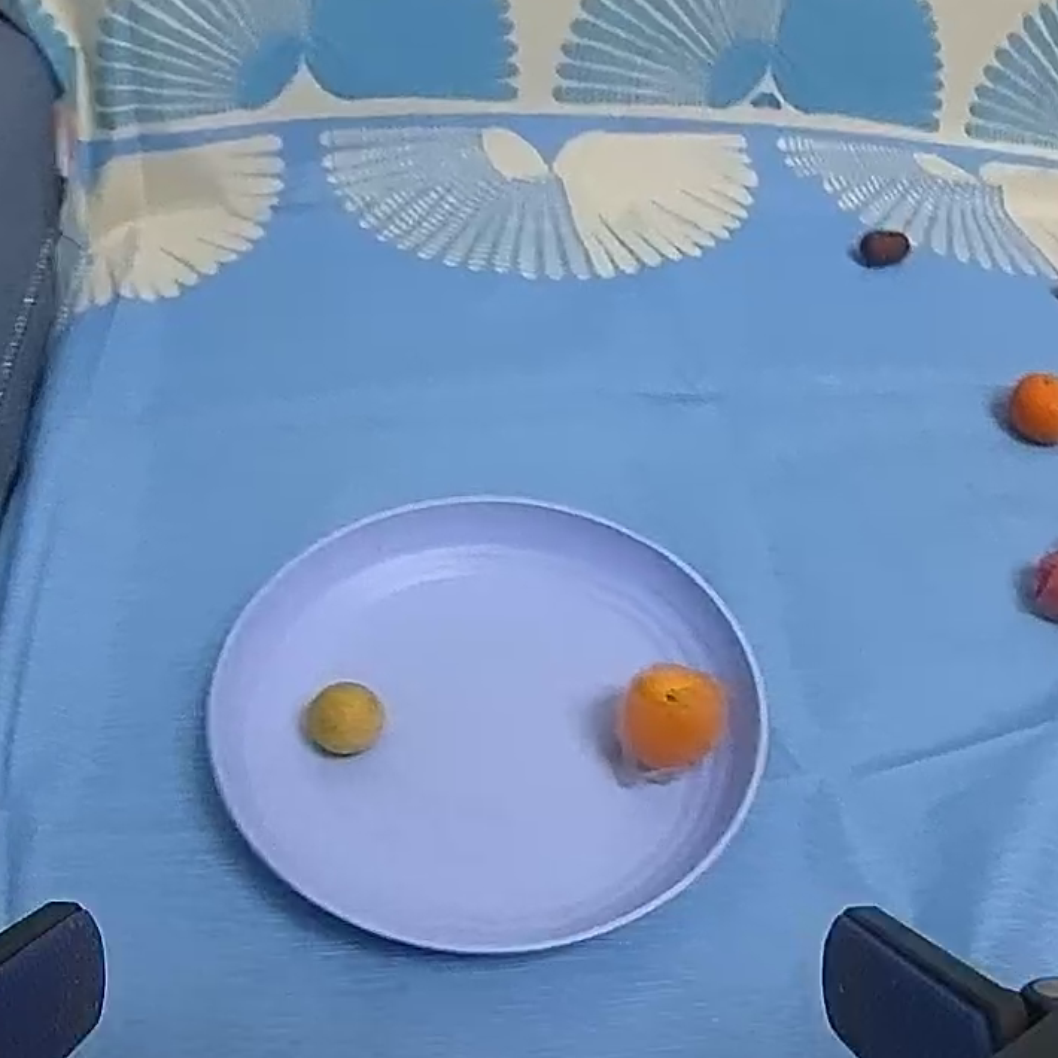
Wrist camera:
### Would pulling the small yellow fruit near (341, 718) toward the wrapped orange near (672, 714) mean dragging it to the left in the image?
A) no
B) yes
A

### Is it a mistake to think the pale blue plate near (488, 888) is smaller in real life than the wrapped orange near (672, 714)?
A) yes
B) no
A

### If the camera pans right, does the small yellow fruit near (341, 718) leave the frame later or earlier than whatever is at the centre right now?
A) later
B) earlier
B

